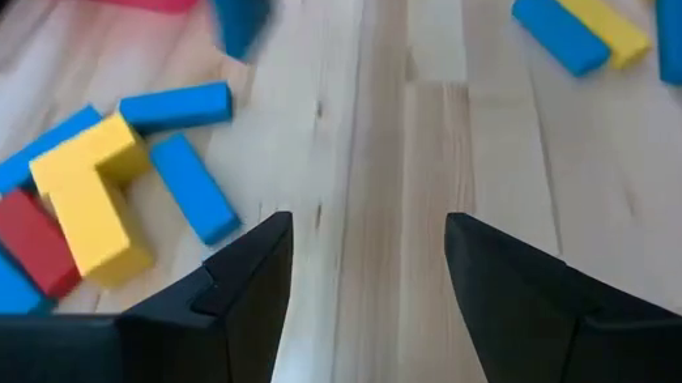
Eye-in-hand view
> With pixel x growing to the right, is the x of the blue block at x=555, y=26 minus the x of the red block at x=30, y=234 negative or positive?
positive
> If a robot asked for the rightmost of the red block at x=30, y=234 and the blue block at x=555, y=26 picked the red block at x=30, y=234, did it make a mistake?
yes
> Turn the image upside down: which of the blue block at x=555, y=26 or the red block at x=30, y=234 would now appear lower?
the blue block
> Looking at this photo's reflection in a mirror, which side of the picture is the yellow block at x=622, y=35 on, left or right?
left
> If y increases upward from the bottom of the image, is the y of the yellow block at x=622, y=35 minus the y of the red block at x=30, y=234 positive or negative?
positive
